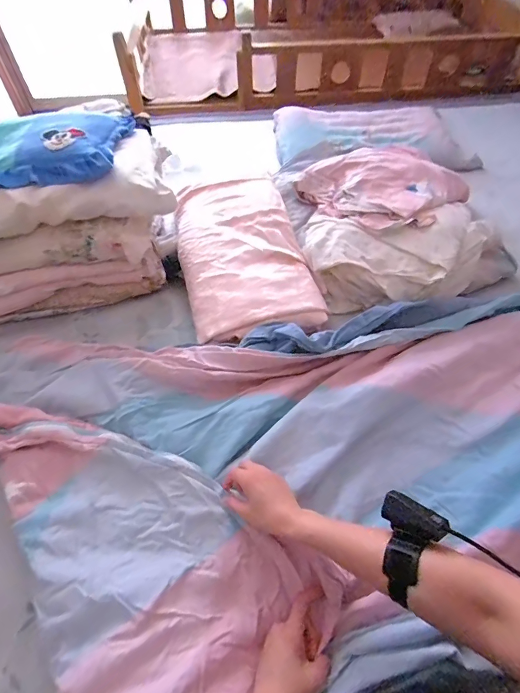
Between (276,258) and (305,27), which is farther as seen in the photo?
(305,27)

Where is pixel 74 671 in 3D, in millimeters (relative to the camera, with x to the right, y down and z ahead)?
(-224, 393, 455)

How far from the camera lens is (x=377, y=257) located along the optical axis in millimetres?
807

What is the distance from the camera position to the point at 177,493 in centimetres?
58.6

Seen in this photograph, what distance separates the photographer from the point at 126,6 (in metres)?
2.12

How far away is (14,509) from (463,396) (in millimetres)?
813

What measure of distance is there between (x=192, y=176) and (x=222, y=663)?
117.9cm

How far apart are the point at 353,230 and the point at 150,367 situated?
54.1 cm

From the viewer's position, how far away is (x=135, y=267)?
847 millimetres

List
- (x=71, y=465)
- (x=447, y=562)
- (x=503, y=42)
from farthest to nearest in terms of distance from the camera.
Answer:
(x=503, y=42) → (x=71, y=465) → (x=447, y=562)

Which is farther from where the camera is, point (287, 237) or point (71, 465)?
point (287, 237)

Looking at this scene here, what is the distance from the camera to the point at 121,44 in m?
1.51

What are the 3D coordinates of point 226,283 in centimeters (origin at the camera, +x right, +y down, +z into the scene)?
(-7.1, -13.5, 81.3)

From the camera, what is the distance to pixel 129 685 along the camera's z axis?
44.1cm

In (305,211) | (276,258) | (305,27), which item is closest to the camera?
(276,258)

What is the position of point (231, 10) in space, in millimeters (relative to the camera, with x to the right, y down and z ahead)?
(-159, -1886, 2131)

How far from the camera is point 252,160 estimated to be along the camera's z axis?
4.304 ft

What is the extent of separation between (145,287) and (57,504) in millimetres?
489

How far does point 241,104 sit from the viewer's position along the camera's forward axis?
1.69 m

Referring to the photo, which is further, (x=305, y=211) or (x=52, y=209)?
(x=305, y=211)

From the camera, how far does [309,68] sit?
1.61 m

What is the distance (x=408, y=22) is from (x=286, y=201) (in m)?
1.83

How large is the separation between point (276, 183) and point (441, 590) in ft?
3.29
